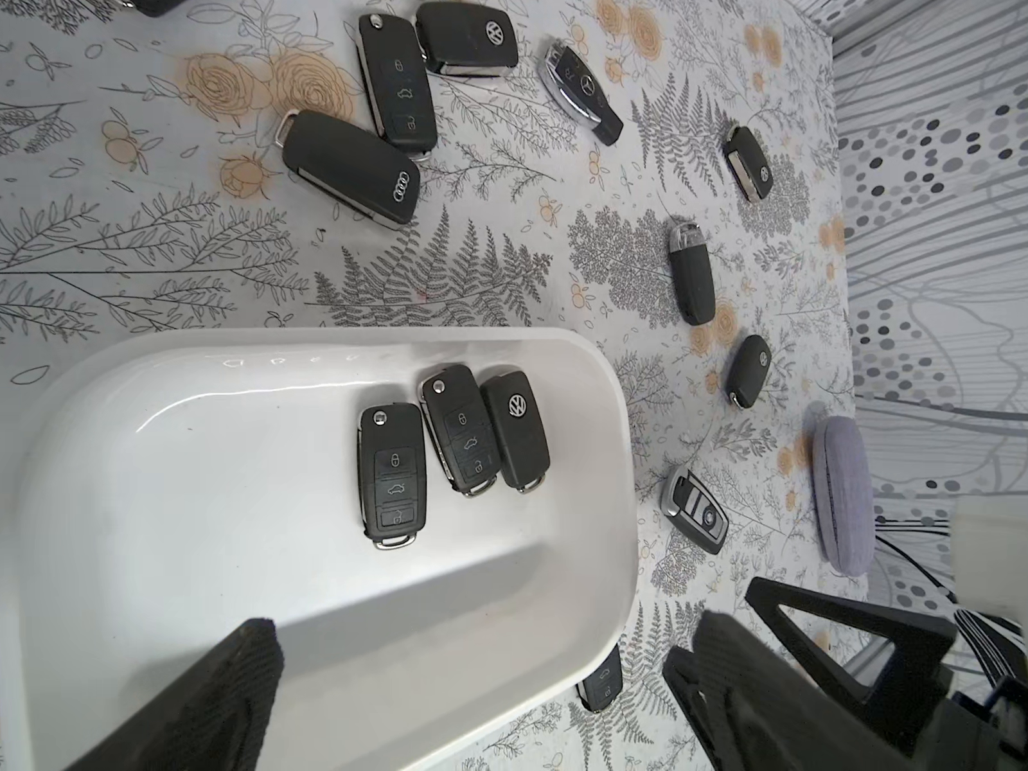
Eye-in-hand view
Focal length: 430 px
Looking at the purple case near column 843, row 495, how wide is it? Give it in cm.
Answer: Roughly 6.0 cm.
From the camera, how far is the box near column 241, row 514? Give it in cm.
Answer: Roughly 19.8 cm.
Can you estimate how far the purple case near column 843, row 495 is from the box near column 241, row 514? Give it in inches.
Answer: Roughly 21.9 in.
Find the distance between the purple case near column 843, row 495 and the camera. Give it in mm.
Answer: Roughly 455 mm.
